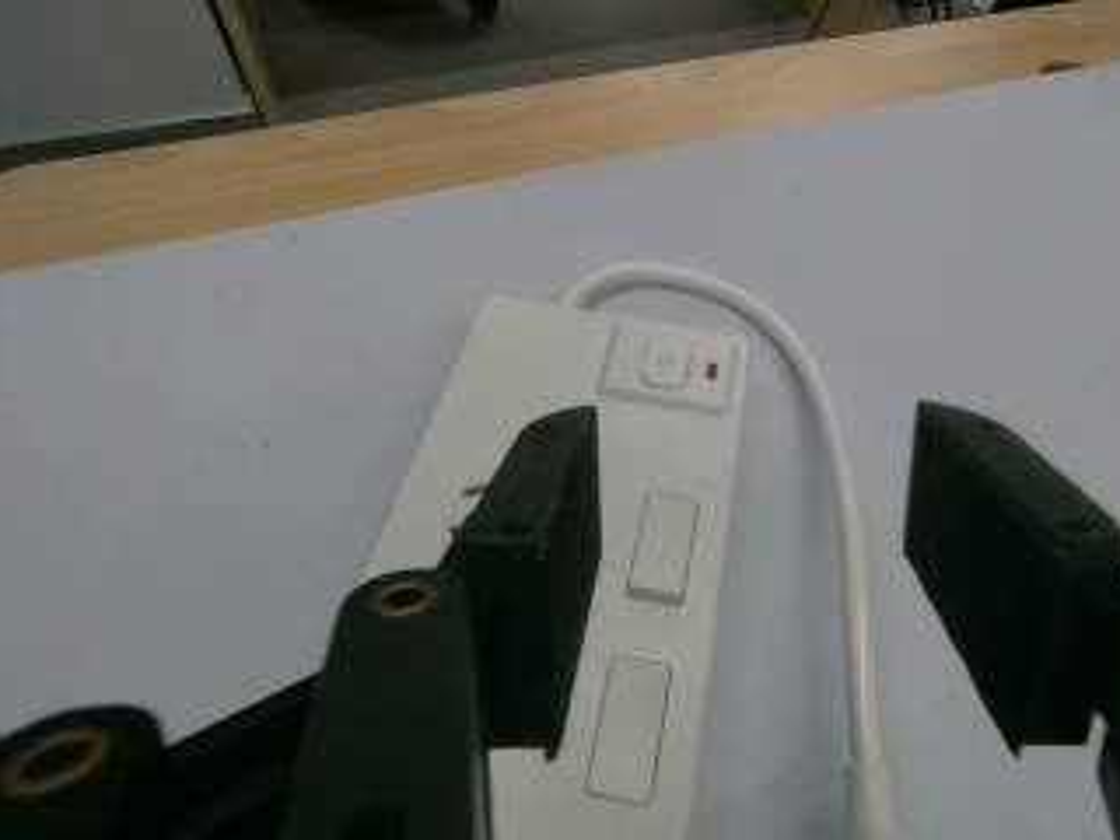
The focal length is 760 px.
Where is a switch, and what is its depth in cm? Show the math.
Pixel: (635, 691)
Edges: (600, 726), (659, 735)
Size in pixels = √((659 - 600)² + (735 - 726)²) = 60 px
Actual size ≈ 1.3 cm
Distance = focal length × actual size / size in pixels = 760 × 1.3 / 60 = 16.5 cm
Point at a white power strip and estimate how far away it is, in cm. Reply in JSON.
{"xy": [547, 358], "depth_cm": 22.5}
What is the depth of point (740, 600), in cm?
21.2
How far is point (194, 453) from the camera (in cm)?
22.4
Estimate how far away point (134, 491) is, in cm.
21.5
